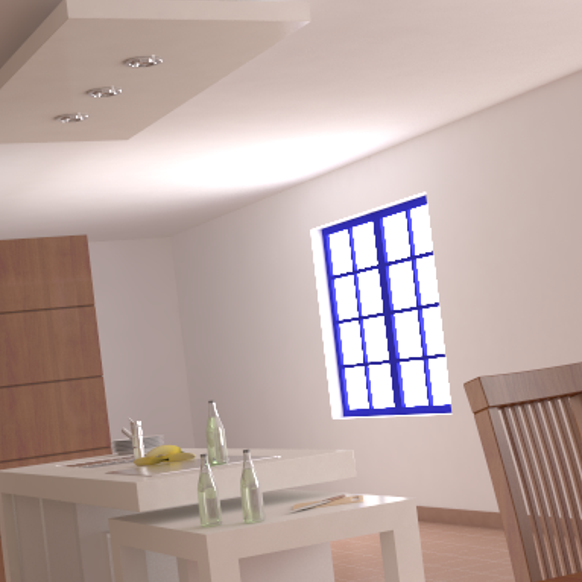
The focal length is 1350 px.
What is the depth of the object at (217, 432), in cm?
487.8
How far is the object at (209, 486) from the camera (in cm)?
430.9
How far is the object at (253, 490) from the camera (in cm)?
427.1
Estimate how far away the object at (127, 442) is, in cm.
654.5
